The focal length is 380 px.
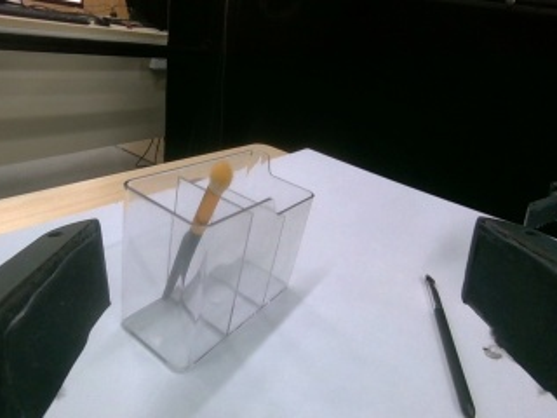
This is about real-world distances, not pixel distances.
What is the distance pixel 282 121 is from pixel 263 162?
1244mm

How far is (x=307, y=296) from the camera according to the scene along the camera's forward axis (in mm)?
310

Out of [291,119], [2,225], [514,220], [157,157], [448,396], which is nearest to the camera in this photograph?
[448,396]

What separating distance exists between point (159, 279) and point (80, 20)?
1.64 meters

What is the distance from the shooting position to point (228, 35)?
138.6 centimetres

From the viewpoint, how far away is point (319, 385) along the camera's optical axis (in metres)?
0.23

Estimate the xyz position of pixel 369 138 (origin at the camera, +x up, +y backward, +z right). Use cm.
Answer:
(24.2, -132.2, 31.0)

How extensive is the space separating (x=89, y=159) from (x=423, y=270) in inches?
76.19

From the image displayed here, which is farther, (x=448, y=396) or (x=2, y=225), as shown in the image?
(x=2, y=225)

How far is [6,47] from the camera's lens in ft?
2.73

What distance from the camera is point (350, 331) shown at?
286mm

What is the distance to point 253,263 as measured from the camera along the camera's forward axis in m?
0.24

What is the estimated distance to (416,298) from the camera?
1.134 feet

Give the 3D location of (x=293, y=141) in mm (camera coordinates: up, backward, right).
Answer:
(264, -1500, 55)

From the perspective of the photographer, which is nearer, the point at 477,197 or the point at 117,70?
the point at 477,197

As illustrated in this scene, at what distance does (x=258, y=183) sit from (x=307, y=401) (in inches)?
6.18

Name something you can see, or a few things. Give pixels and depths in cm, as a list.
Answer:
- orange-tipped brush [202, 220]: 17.4 cm

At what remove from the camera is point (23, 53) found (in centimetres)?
121.0
